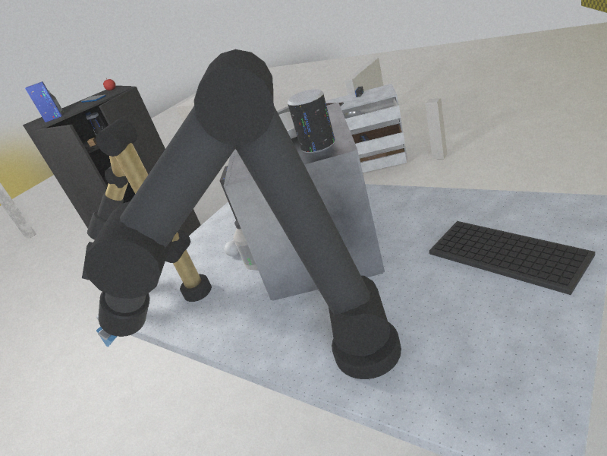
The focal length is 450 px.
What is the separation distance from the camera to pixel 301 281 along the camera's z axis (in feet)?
3.438

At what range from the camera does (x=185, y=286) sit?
115.4cm

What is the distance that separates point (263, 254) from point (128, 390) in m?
1.370

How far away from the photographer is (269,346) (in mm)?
952

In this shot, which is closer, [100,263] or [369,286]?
[100,263]

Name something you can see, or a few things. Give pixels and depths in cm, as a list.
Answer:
- keyboard (515,256): 95.3 cm
- can (311,121): 88.7 cm

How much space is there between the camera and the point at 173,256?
3.538 ft

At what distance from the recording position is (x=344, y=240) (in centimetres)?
99.4

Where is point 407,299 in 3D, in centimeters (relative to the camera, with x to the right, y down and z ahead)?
(22.0, 15.0, 95.9)

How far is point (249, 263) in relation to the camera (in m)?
1.191

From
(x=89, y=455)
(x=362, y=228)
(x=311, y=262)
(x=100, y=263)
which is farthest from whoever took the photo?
(x=89, y=455)

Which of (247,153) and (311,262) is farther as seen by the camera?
(311,262)

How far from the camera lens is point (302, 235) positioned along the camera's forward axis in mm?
678

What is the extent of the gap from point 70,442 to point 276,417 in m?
0.877

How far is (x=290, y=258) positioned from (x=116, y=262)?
18.57 inches

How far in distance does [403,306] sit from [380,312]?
19.6 cm

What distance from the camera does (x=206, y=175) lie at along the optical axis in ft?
1.960

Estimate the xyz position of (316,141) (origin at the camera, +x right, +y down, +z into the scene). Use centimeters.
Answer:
(2.5, -17.3, 91.0)
